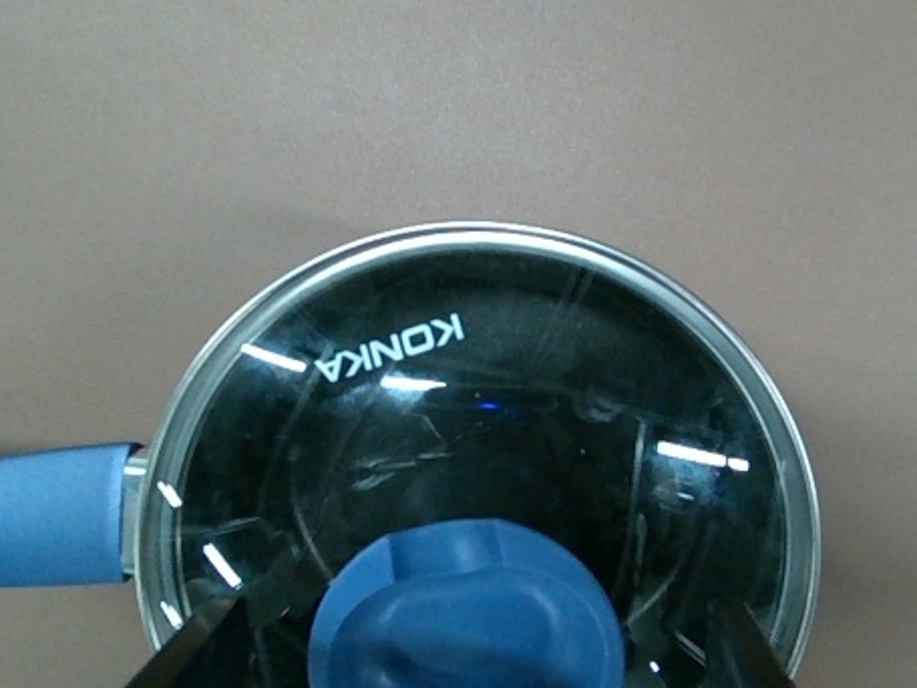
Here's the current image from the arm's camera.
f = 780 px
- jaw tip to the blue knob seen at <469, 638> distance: 24 mm
